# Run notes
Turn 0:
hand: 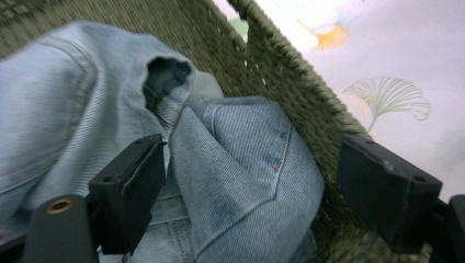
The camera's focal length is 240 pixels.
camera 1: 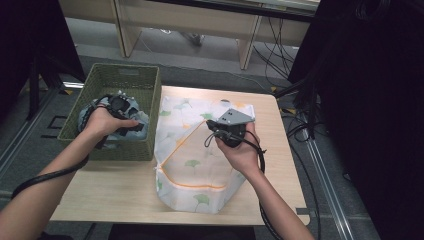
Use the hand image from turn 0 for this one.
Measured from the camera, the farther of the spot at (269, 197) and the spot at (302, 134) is the spot at (302, 134).
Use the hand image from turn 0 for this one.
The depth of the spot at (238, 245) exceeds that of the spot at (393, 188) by 0.05 metres.
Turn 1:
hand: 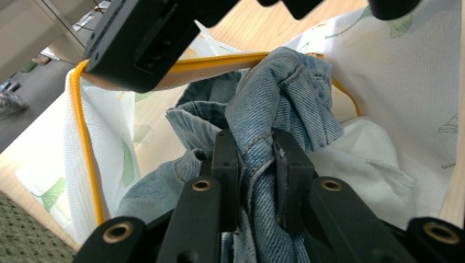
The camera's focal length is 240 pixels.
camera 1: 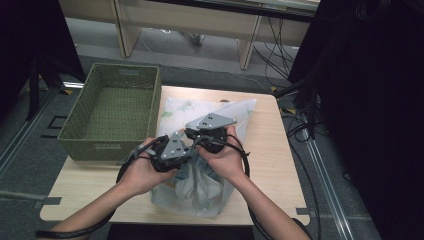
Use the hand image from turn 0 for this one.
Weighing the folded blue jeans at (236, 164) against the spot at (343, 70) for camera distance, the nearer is the folded blue jeans at (236, 164).
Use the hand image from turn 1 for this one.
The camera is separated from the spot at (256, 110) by 0.10 metres.
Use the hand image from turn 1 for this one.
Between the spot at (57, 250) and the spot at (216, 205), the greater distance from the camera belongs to the spot at (57, 250).
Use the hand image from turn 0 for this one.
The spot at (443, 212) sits 0.06 metres from the camera.
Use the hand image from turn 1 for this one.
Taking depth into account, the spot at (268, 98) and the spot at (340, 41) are 0.16 metres apart.
